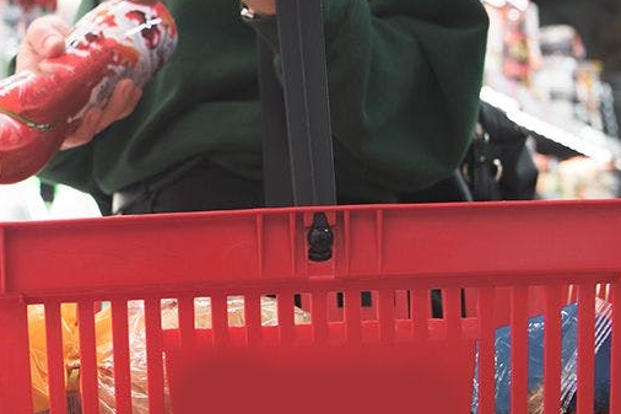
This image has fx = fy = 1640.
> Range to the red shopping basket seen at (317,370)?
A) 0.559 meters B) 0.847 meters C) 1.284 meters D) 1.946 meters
B
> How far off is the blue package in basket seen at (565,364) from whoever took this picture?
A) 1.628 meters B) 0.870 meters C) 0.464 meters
B
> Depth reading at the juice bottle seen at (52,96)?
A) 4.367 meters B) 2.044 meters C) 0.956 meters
C
